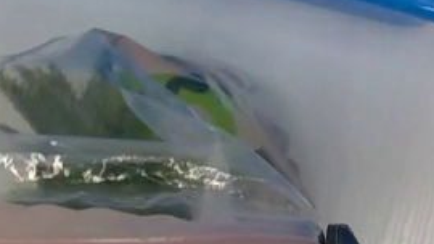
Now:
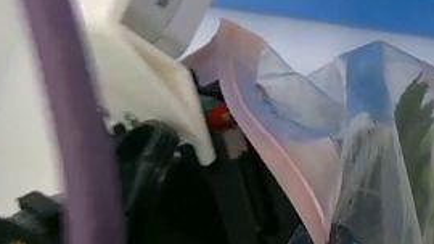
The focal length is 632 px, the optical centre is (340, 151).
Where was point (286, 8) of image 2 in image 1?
out of view
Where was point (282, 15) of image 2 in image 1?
out of view
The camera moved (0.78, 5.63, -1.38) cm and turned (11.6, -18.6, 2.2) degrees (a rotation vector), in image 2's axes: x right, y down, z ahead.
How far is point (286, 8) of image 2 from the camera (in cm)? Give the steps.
In image 1: out of view, so can't triangulate
Estimated depth ≈ 45.1 cm
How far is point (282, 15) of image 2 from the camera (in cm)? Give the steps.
In image 1: out of view, so can't triangulate
Estimated depth ≈ 46.7 cm
